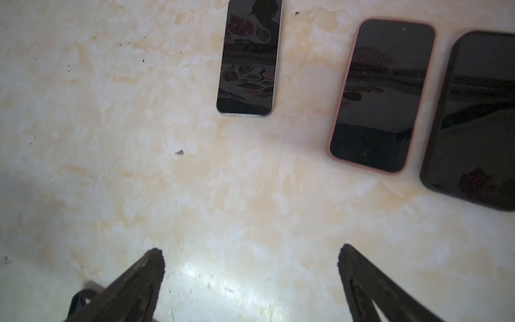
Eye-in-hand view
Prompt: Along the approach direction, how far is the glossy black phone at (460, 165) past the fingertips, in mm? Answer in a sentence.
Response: In the gripper's forward direction, the gap from the tips to the glossy black phone at (460, 165) measures 79 mm.

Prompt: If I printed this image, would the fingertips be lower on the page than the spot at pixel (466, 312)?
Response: No.

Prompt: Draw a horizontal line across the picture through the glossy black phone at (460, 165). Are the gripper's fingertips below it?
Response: Yes.

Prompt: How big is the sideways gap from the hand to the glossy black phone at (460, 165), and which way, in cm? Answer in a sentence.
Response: The lateral move that lines the hand up with the glossy black phone at (460, 165) is 19.5 cm to the right.

